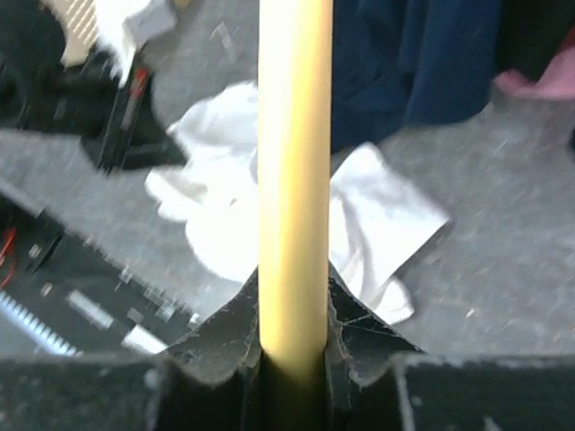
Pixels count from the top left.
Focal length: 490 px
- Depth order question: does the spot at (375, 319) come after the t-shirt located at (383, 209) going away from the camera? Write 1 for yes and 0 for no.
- 0
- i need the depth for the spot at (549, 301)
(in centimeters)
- 46.4 cm
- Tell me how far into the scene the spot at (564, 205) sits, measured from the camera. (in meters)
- 0.485 m
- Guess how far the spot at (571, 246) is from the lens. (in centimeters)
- 47.2 cm
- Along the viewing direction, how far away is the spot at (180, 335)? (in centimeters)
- 54.5 cm
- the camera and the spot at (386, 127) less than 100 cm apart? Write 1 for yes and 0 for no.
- 1
